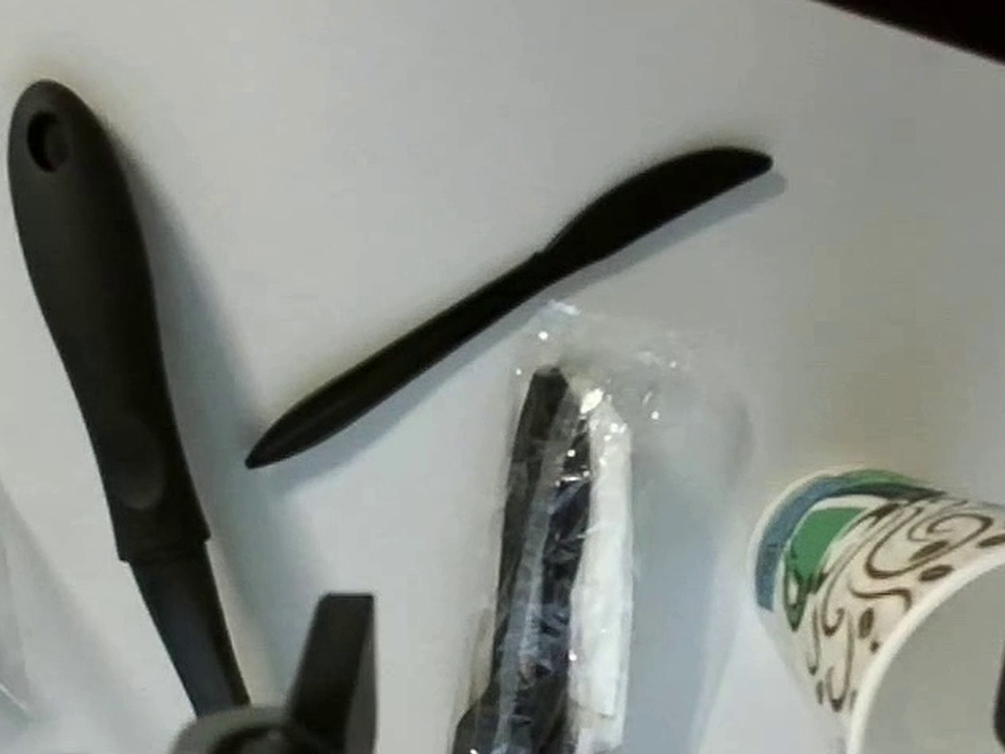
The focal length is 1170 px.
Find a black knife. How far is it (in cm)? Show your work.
Position in the image: (681, 183)
Edges: (256, 443), (740, 149)
Apparent size = sqrt((740 - 256)^2 + (443 - 149)^2) = 566 px
Physical size ≈ 15.3 cm
Depth = focal length * physical size / apparent size = 1170 * 15.3 / 566 = 31.6 cm
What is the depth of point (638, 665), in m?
0.361
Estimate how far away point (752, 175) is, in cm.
31.4
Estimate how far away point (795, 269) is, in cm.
32.8
